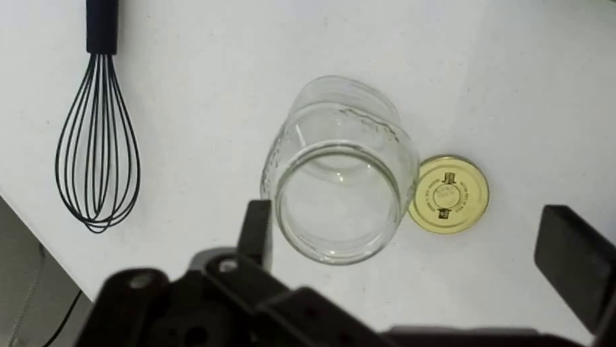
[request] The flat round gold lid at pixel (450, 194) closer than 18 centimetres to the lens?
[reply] No
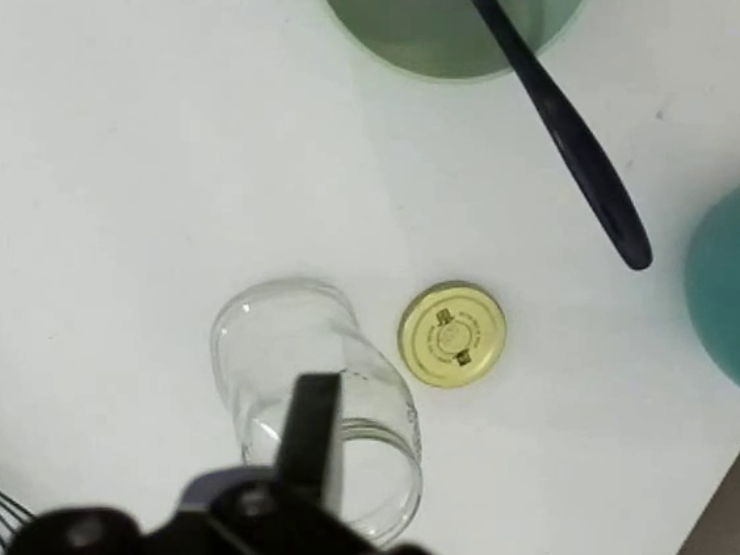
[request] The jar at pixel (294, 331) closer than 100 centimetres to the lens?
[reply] Yes
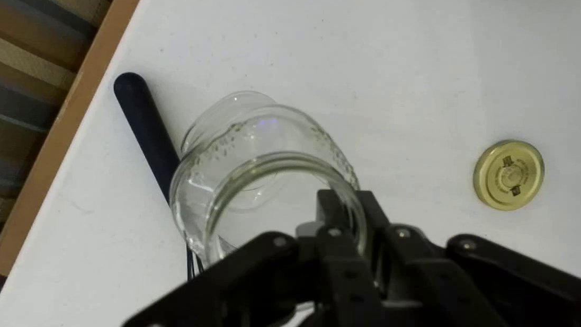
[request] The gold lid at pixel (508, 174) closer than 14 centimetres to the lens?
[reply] No
